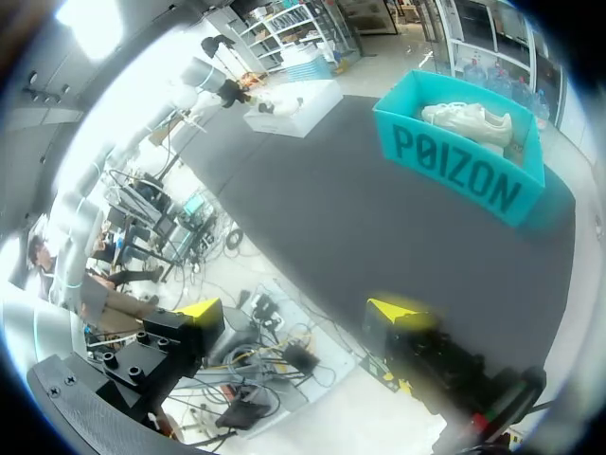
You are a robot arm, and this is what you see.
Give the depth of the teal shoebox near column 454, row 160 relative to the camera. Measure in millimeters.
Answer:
288
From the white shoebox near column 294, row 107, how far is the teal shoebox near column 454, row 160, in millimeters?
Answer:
558
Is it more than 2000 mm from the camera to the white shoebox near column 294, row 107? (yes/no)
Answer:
No.
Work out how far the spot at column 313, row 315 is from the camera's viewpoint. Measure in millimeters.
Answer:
1068
